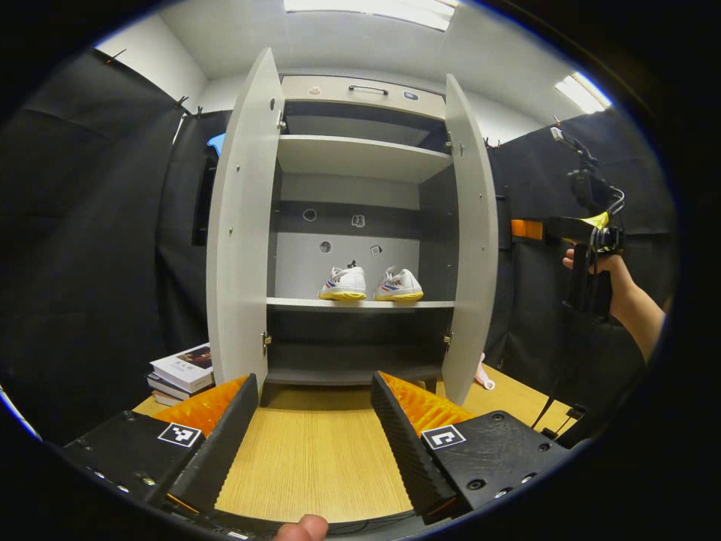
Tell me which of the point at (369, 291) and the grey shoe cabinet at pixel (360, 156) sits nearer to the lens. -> The grey shoe cabinet at pixel (360, 156).
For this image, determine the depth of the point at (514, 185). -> 40.7 inches.
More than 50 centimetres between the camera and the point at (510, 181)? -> Yes.
